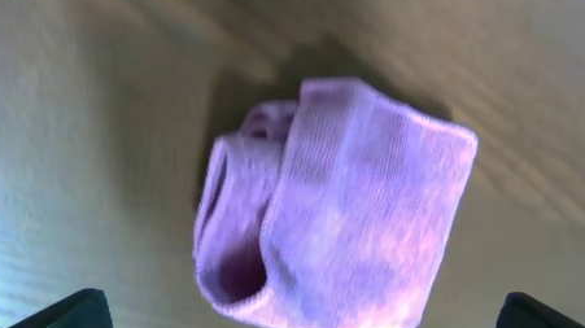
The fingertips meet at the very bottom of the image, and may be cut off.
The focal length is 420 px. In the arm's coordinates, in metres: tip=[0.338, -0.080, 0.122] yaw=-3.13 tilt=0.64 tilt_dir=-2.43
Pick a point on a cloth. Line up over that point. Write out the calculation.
Cloth: at (337, 174)
Spot straight below the gripper: (165, 215)
Offset right in the picture ≈ 0.068 m
Offset up in the picture ≈ 0.022 m
Picture right, in the arm's axes = (cos(yaw), sin(yaw)) = (cos(-3.13), sin(-3.13)) = (-1.000, -0.012)
Picture up, in the arm's axes = (-sin(yaw), cos(yaw)) = (0.012, -1.000)
Move = offset right · picture right + offset up · picture up = 0.068 · (-1.000, -0.012) + 0.022 · (0.012, -1.000) = (-0.068, -0.023) m
Target = tip + move = (0.338, -0.080) + (-0.068, -0.023) = (0.270, -0.103) m
Length of the move = √((-0.068)² + (-0.023)²) = 0.072 m
Already lined up (within 0.02 m)? 0.072 ≥ 0.02, so no
